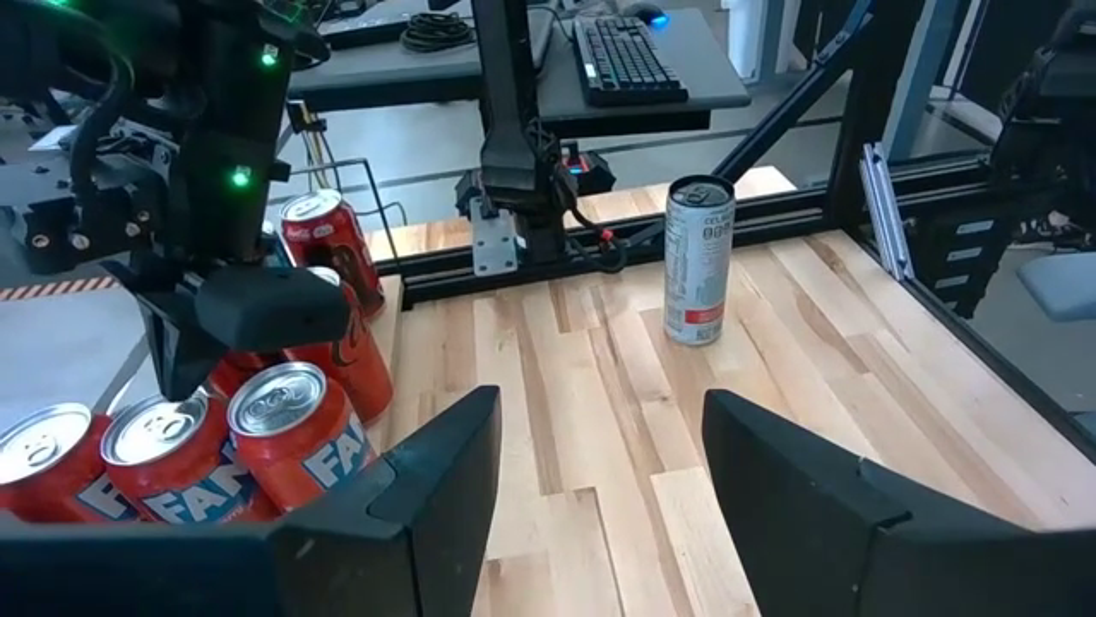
2.2 centimeters: is the can at [702, 194] wider than that? Return a boolean. Answer: true
What length does the can at [702, 194] have (centimeters)? Answer: 15.7
